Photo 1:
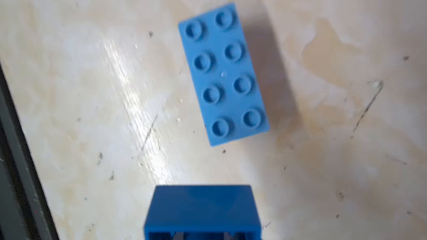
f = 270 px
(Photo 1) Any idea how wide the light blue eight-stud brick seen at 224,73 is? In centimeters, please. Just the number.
3.1
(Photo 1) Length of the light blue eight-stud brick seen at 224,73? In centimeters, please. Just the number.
6.1
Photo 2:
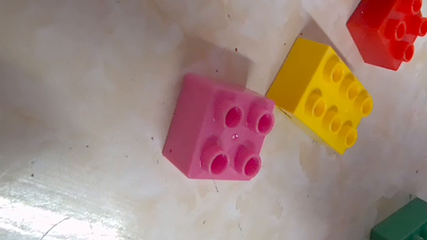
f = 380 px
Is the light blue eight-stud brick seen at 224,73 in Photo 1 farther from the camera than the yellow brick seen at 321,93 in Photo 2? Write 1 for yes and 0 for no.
0
